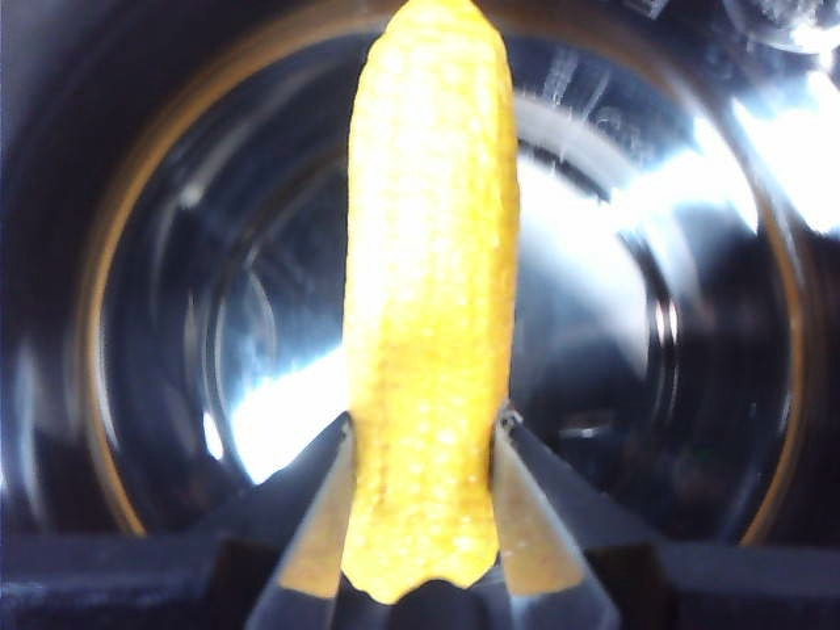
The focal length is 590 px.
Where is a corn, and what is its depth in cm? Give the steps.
Pixel: (433, 226)
Edges: (346, 299), (512, 304)
Apparent size = sqrt((512 - 346)^2 + (304 - 299)^2) = 166 px
Physical size: about 3.3 cm
Depth = focal length * physical size / apparent size = 590 * 3.3 / 166 = 11.7 cm
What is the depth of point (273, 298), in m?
0.195
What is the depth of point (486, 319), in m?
0.114
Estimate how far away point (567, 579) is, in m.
0.083
